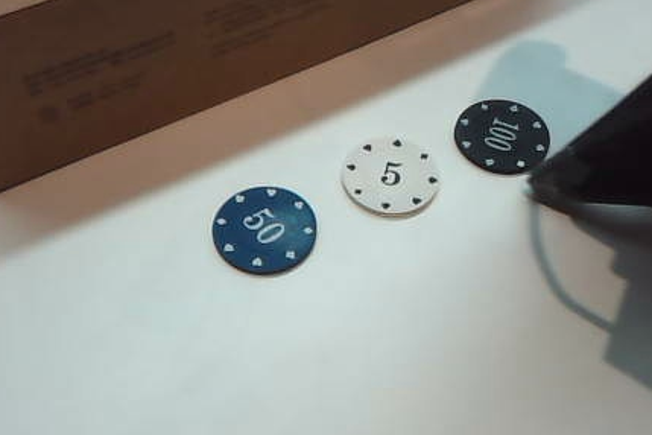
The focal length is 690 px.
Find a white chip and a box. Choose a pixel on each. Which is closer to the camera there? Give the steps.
White chip: pixel (391, 178), depth ≈ 26.8 cm
Box: pixel (56, 35), depth ≈ 22.6 cm
Depths: 22.6 < 26.8
Closer: box
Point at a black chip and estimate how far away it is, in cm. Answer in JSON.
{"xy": [499, 134], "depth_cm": 28.2}
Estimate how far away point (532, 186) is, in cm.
26.9
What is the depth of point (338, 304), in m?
0.240
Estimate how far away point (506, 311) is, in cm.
24.0
